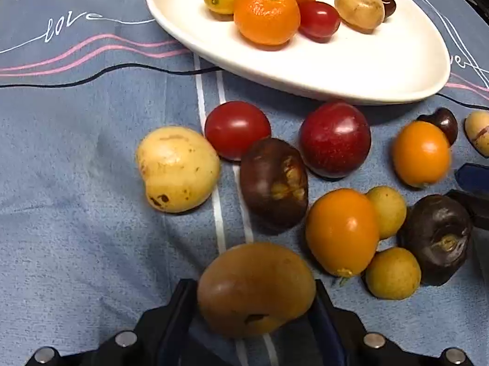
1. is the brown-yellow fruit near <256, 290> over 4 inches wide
Nope
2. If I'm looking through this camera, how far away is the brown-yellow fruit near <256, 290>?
Roughly 3.7 inches
